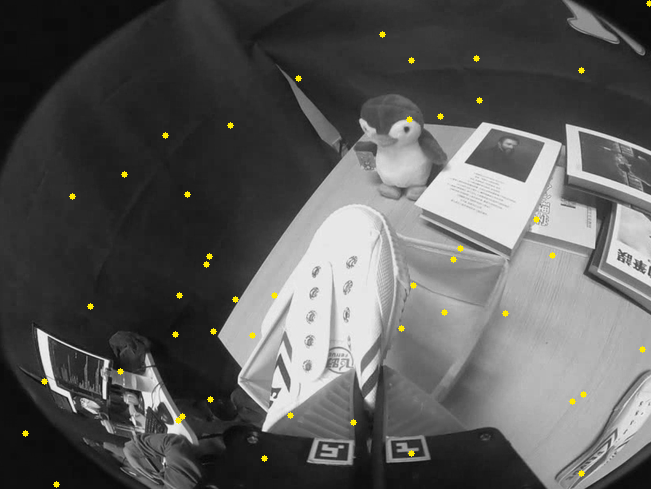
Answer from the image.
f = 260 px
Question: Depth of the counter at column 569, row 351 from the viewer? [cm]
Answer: 20.1 cm from the camera.

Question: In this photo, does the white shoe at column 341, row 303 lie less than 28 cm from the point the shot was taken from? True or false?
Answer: True.

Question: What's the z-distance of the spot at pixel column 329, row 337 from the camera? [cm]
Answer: 14.0 cm.

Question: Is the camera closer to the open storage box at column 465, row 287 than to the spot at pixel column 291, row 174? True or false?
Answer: True.

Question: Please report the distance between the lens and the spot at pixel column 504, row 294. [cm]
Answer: The camera is 30.3 cm from the spot at pixel column 504, row 294.

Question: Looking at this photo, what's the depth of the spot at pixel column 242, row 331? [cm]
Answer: Approximately 55.2 cm.

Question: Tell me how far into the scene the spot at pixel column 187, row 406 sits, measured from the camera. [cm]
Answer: Its depth is about 94.2 cm.

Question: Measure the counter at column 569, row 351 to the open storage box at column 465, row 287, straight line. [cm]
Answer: Approximately 19.2 cm.

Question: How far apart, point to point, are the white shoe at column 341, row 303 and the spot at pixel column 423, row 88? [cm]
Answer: Close to 70.3 cm.

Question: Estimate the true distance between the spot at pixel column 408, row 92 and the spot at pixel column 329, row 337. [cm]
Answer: Around 75.1 cm, point to point.

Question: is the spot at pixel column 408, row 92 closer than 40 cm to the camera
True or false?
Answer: False.

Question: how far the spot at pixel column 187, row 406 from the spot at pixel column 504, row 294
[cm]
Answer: Around 144.5 cm.

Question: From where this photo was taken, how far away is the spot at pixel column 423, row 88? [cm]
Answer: Close to 55.1 cm.

